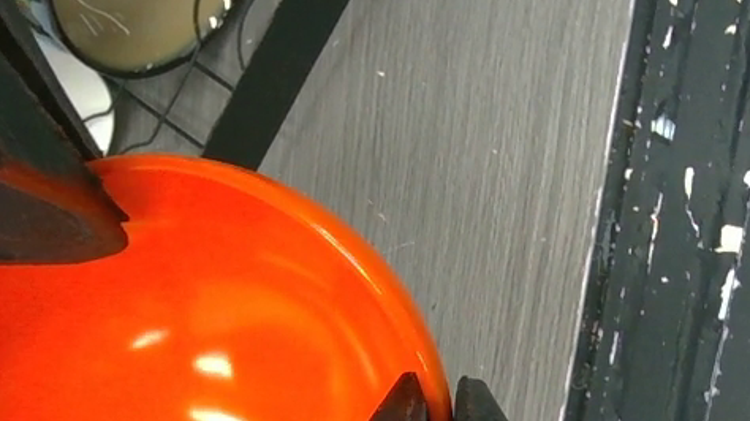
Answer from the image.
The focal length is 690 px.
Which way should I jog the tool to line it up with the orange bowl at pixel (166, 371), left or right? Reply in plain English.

In this image, the orange bowl at pixel (166, 371) sits on the gripper's left.

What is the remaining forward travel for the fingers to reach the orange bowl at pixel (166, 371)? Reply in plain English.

The axial distance from the jaws to the orange bowl at pixel (166, 371) is 1.1 centimetres.

